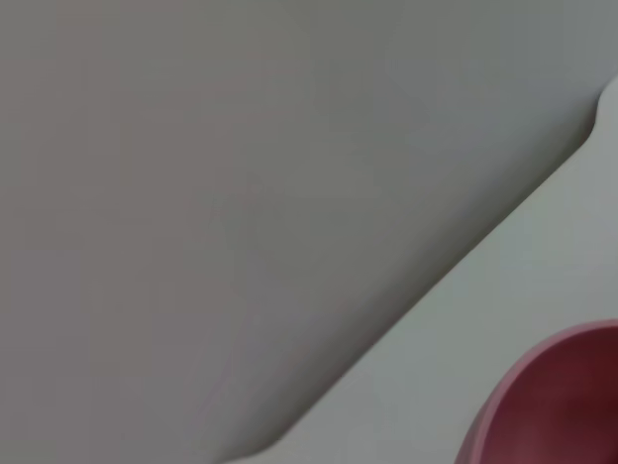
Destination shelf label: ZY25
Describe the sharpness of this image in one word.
Blurry
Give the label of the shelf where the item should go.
Shelf ZY25
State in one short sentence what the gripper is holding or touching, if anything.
No gripper fingers are in view, and nothing is visibly being held.
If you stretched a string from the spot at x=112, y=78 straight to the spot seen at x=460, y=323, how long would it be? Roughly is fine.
I get 0.26 m.
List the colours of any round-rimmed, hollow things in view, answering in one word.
Pink
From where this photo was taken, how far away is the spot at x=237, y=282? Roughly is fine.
About 0.36 m.
